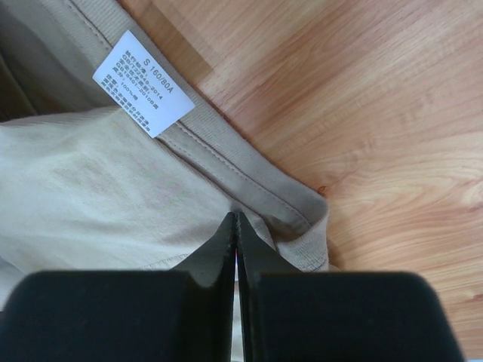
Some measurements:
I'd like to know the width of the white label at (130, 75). about 3.1 centimeters
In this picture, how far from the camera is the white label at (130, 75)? about 10.0 centimeters
